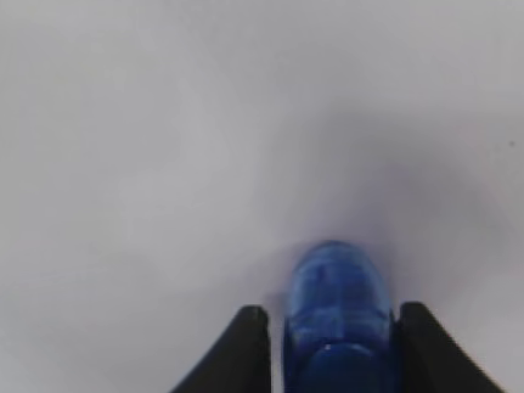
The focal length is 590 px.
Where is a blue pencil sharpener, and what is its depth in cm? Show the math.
Location: (333, 380)
Edges: (283, 360), (395, 356)
Apparent span = sqrt((395 - 283)^2 + (360 - 356)^2) = 112 px
Physical span ≈ 1.9 cm
Distance from the camera = focal length * physical span / apparent span = 590 * 1.9 / 112 = 10.0 cm
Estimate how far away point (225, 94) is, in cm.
11.5
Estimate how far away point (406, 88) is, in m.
0.116
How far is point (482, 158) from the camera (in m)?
0.121
